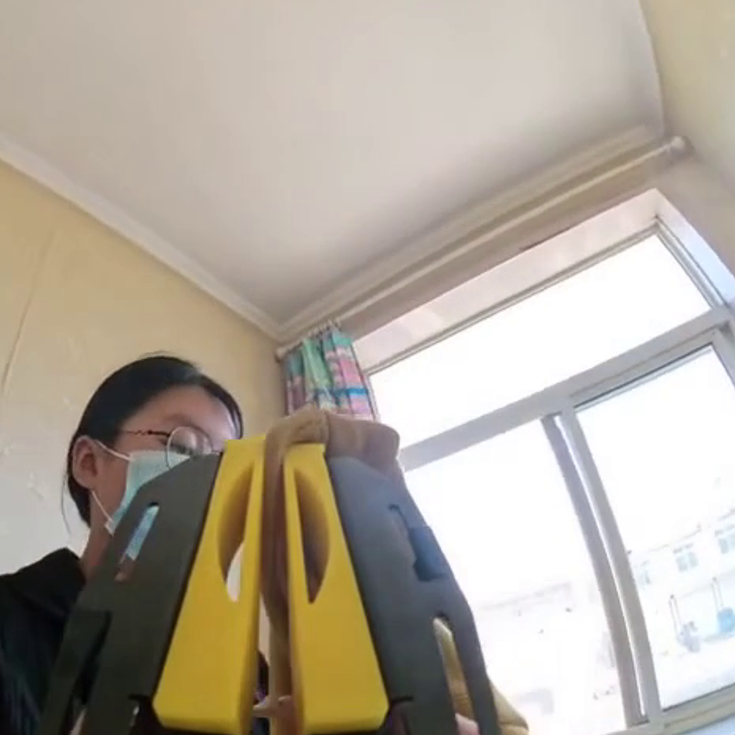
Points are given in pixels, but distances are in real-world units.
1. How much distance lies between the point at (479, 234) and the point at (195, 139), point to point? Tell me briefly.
Somewhere around 1.26 meters.
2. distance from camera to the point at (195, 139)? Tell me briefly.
The point at (195, 139) sits about 1.49 meters away.
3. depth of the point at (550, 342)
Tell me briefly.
1.97 meters or so.
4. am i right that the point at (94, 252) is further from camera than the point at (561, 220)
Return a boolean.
False
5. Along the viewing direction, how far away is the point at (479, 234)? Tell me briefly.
The point at (479, 234) sits about 2.01 meters away.
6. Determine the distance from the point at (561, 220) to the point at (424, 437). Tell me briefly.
The distance is about 1.15 meters.
